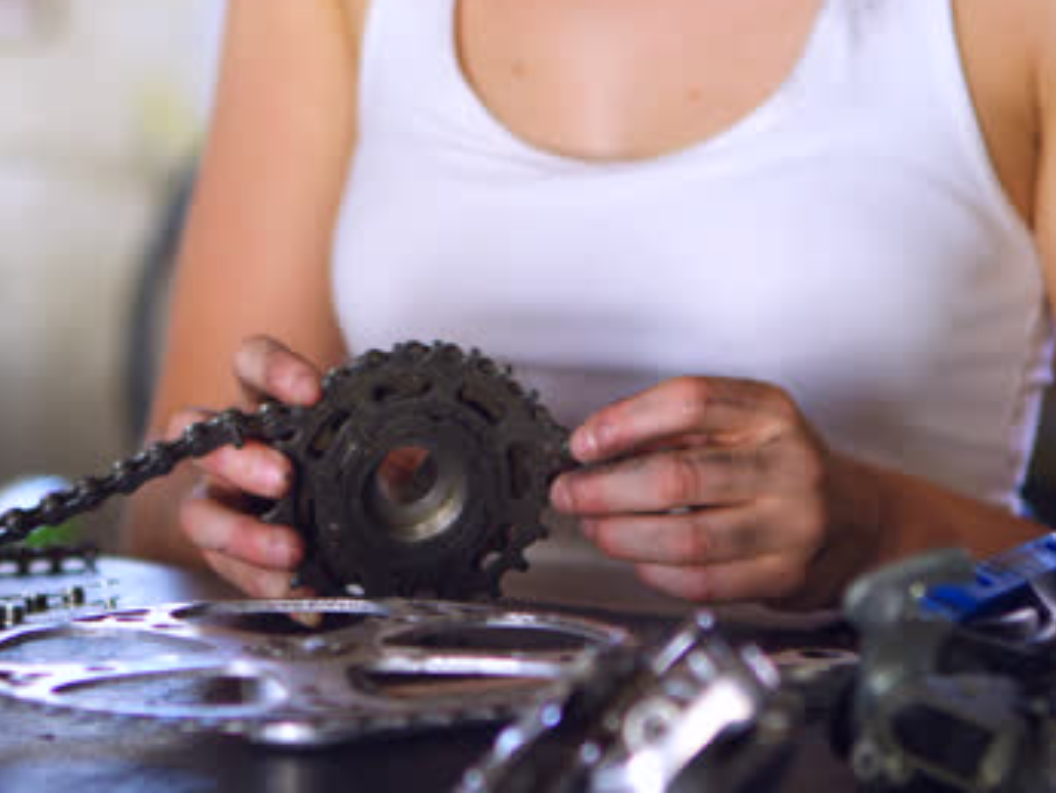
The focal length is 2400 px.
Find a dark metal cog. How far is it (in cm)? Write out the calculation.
Location: (417, 476)
Opposite edges: (264, 518), (552, 420)
Apparent size = √((552 − 264)² + (518 − 420)²) = 304 px
Actual size ≈ 9.7 cm
Depth = focal length × actual size / apparent size = 2400 × 9.7 / 304 = 76.6 cm
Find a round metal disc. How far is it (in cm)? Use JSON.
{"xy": [289, 662], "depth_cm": 67.3}
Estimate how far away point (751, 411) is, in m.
0.826
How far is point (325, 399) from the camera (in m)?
0.764
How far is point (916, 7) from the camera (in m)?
1.013
